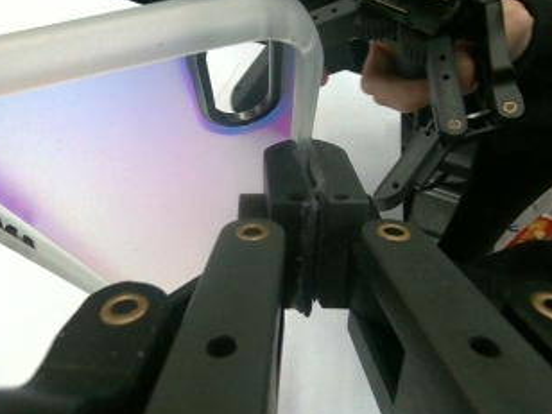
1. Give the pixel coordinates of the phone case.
(x=165, y=47)
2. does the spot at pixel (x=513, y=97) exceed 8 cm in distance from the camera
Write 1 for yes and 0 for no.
1
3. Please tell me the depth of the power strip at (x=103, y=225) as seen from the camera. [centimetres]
not found
